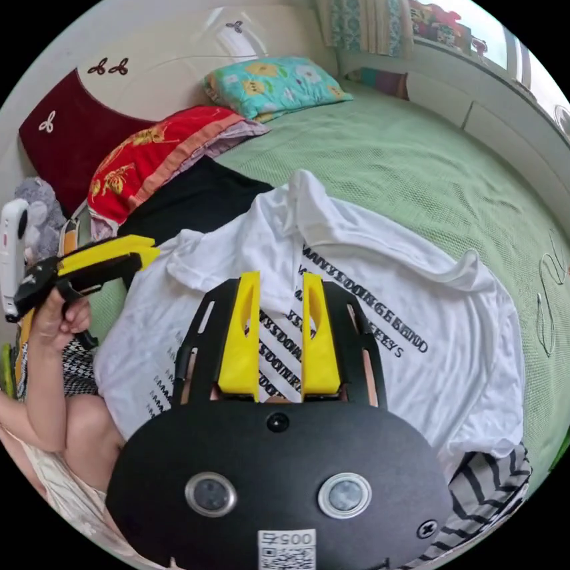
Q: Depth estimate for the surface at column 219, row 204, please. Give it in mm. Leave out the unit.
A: 315
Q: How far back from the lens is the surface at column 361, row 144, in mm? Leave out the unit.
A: 366
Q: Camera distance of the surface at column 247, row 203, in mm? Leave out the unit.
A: 309
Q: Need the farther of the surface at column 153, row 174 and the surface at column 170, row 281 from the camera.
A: surface at column 153, row 174
